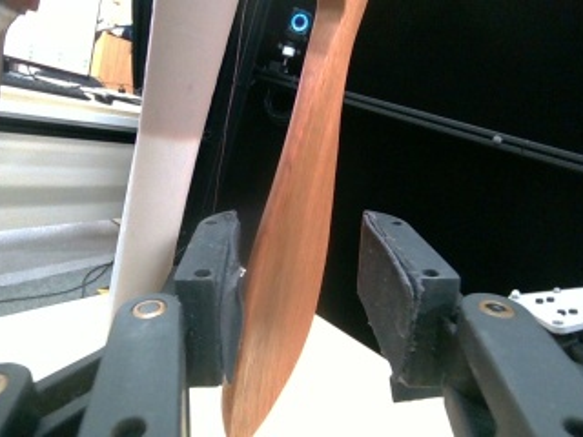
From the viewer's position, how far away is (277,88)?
4.620 ft

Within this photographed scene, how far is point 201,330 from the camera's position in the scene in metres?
0.074

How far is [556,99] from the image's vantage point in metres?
1.008

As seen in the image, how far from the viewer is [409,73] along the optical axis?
1.177 m

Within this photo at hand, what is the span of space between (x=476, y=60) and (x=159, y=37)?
3.905 ft

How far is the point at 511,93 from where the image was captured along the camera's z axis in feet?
3.456

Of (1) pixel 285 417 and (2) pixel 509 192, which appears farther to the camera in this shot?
(2) pixel 509 192

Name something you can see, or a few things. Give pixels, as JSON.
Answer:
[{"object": "brown wooden spatula", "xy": [290, 239]}]

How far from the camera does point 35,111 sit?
938 mm

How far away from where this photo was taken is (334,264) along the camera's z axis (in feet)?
4.471

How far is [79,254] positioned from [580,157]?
1845 millimetres

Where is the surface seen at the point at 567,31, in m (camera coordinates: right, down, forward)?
(0.653, -0.444, 0.983)

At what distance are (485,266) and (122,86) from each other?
1758 millimetres

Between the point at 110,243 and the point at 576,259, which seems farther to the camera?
the point at 110,243

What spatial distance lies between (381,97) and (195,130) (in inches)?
48.16

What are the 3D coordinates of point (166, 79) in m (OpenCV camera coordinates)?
(-0.028, -0.031, 0.085)

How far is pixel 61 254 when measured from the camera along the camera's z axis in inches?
65.31

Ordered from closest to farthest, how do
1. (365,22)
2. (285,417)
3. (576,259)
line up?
(285,417), (576,259), (365,22)
